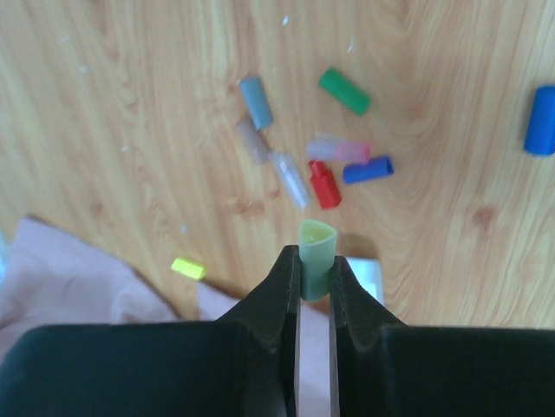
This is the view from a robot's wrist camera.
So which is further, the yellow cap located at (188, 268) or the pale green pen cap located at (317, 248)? The yellow cap.
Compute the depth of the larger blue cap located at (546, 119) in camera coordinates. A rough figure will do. 6 inches.
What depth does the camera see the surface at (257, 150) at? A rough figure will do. 10 inches.
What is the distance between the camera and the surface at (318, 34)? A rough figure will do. 8 inches.
